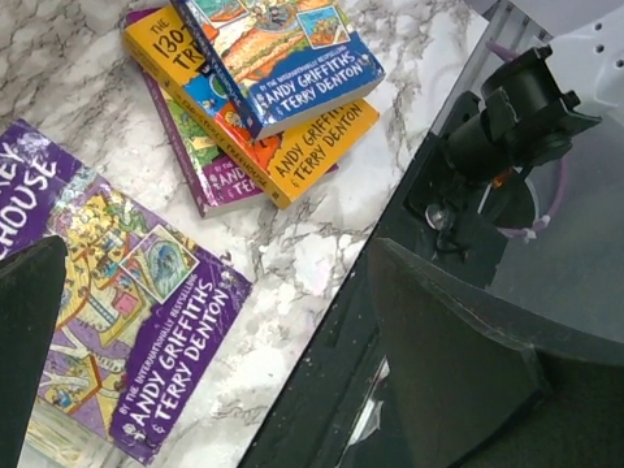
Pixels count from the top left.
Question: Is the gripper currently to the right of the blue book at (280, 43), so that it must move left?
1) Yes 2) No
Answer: 2

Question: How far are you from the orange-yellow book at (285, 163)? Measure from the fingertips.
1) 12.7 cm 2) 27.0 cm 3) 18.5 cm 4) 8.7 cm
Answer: 2

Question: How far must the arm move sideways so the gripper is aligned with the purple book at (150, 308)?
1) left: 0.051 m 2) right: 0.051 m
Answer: 1

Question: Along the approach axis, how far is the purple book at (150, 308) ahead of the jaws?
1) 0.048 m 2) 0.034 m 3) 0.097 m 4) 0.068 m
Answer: 4

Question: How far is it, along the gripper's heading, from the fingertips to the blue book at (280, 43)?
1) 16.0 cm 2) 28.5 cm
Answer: 2

